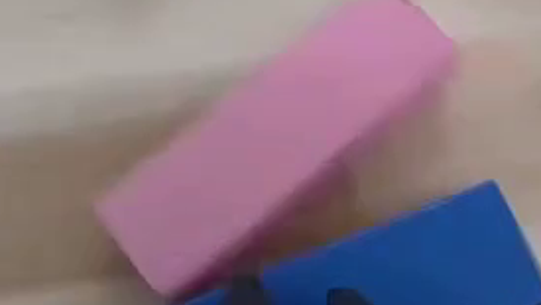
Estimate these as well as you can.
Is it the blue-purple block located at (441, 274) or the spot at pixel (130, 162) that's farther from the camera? The spot at pixel (130, 162)
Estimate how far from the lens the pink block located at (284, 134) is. 12.5 centimeters
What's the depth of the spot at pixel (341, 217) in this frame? 13.2 centimeters
